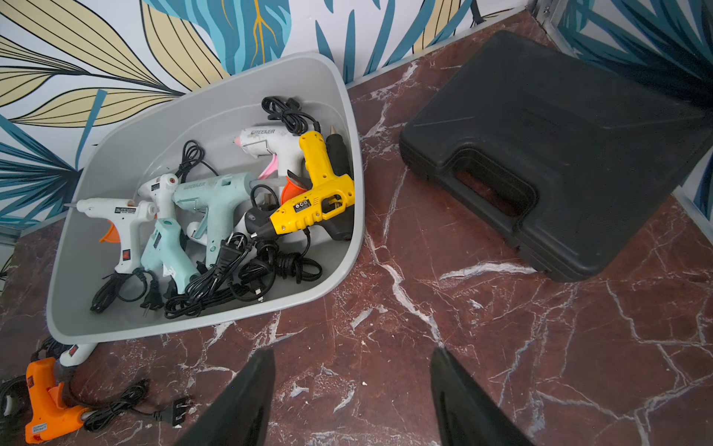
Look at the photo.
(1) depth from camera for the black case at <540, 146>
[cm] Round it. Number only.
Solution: 25
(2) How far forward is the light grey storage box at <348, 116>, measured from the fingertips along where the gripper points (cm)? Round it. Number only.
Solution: 26
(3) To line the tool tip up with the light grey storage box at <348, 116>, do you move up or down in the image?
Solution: up
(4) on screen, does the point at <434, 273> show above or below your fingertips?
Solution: above
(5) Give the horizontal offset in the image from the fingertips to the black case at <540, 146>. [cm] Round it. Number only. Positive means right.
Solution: 19
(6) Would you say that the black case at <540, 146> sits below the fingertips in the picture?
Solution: no
